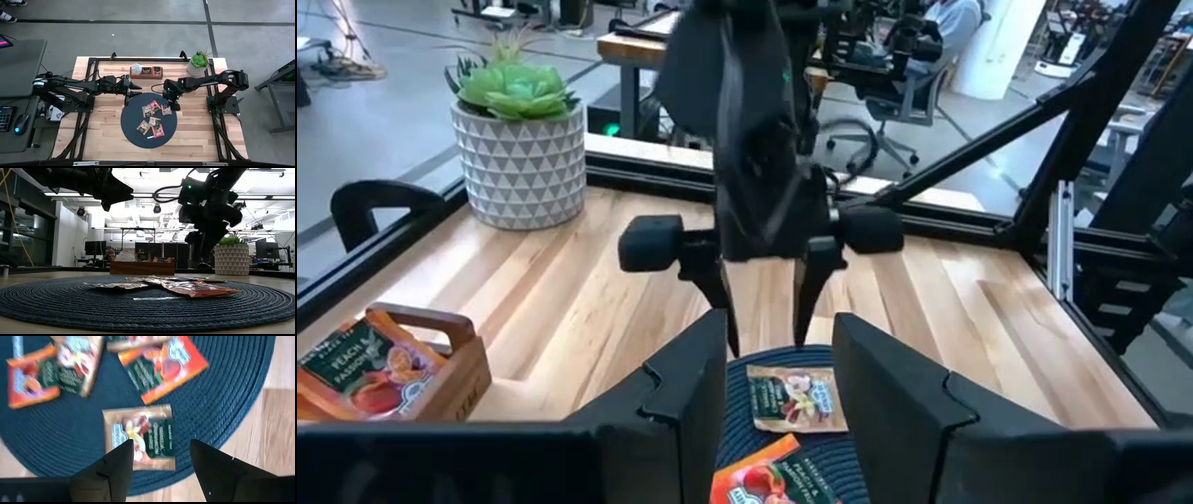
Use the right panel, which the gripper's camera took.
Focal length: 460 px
Input: how much further forward from the jaw tips to the wooden box near column 444, row 378
Output: 146 mm
Input: alignment move for the wooden box near column 444, row 378?
Output: 205 mm left, then 116 mm down
Input: The sachet near column 360, row 365 within 500 mm of the fingers' ends?
Output: yes
Input: Please tell me the depth of the potted plant near column 519, row 133 as seen from the camera.
Output: 450 mm
